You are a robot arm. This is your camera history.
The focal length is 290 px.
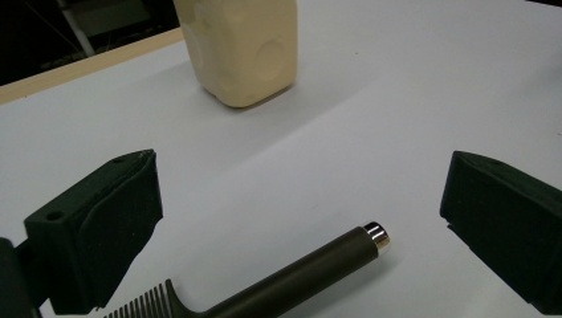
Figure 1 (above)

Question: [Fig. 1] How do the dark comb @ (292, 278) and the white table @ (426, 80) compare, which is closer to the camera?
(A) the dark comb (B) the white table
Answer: (A)

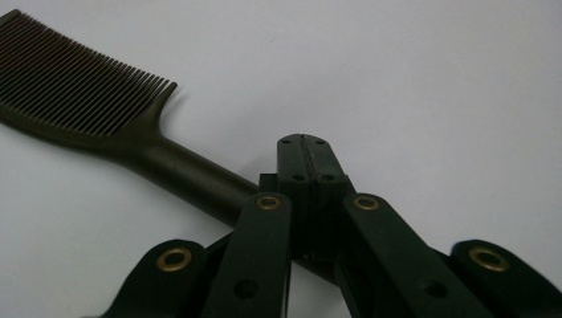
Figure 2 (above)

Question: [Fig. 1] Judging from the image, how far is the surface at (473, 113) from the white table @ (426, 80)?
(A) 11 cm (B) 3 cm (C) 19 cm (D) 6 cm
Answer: (D)

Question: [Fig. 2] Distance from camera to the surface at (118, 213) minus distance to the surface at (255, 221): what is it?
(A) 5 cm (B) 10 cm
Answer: (A)

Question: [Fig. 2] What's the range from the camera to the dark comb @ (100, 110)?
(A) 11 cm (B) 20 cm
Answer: (A)

